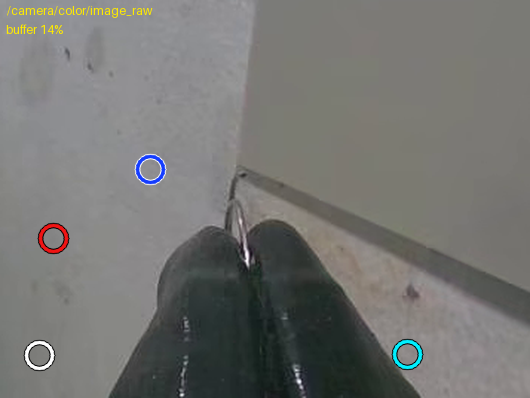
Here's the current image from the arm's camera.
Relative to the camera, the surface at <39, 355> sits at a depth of 0.558 metres.
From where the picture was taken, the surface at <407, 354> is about 0.207 metres away.
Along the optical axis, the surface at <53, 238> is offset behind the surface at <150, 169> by 0.148 metres.
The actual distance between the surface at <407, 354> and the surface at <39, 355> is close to 0.451 metres.
